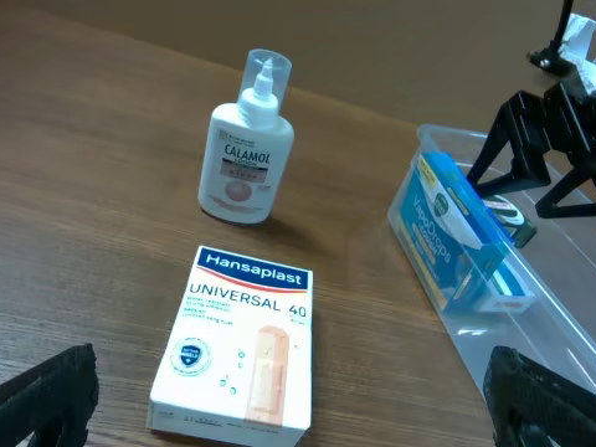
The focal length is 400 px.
Q1. Camera-to-white Hansaplast plaster box located at (237,342) range, in cm? A rough figure will do. Number only.
A1. 22

Q2. From this vantage point, how far off is the spot at pixel (199,318), in cm? A rough figure will do. Number only.
A2. 23

Q3. How far are the white Hansaplast plaster box located at (237,342) and the spot at pixel (574,211) from each other, in cm? A rough figure will do. Number only.
A3. 28

Q4. Which one is deeper in the image, the spot at pixel (491,76) or the spot at pixel (308,385)?
A4. spot at pixel (491,76)

Q5. Tell me the distance from the viewpoint to the spot at pixel (471,229). (Unit: cm) A rough figure will do. Number only.
A5. 30

Q6. Taking the spot at pixel (253,302) as the closer one, how much farther is the spot at pixel (189,140), in cm? A rough figure will do. Number only.
A6. 17

Q7. Give the depth of the spot at pixel (574,211) relative to the camera. (Unit: cm) A rough figure will do. Number only.
A7. 32

